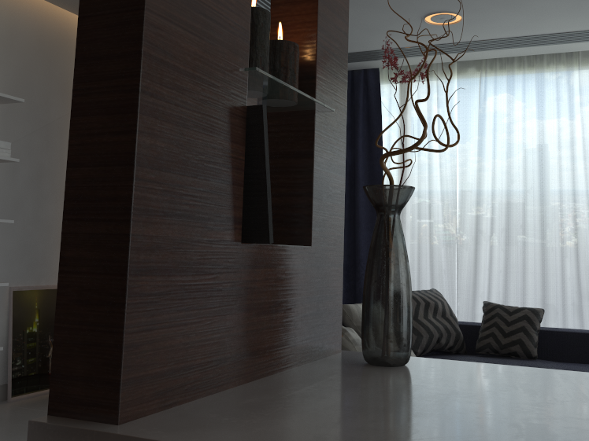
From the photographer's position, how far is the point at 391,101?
5.89 m

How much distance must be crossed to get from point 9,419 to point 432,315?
8.67 ft

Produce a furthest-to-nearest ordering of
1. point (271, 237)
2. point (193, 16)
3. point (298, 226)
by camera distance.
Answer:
1. point (298, 226)
2. point (271, 237)
3. point (193, 16)

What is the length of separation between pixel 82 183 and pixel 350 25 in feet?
13.6

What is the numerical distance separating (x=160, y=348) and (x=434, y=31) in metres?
4.35

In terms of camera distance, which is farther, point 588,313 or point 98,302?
point 588,313

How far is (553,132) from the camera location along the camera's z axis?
537cm

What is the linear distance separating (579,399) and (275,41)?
795 mm

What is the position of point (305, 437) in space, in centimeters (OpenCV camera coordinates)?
(1, 24, 81)

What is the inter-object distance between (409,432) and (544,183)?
15.9ft

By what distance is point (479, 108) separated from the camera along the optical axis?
5519 mm

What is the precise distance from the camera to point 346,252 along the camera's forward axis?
5.93 meters

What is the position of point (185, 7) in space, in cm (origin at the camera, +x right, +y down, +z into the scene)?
(-15, -30, 95)

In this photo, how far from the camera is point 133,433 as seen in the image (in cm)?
81

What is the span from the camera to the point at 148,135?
88 cm

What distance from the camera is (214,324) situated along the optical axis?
103cm

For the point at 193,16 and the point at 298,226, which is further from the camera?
the point at 298,226

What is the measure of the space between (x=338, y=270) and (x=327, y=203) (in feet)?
0.50

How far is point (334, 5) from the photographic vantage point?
1.45 m

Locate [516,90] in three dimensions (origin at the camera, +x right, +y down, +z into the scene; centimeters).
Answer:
(179, -105, 548)

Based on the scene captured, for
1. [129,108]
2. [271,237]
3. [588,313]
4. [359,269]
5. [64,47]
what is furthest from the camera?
[359,269]

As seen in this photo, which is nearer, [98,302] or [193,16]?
[98,302]

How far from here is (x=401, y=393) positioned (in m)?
1.08
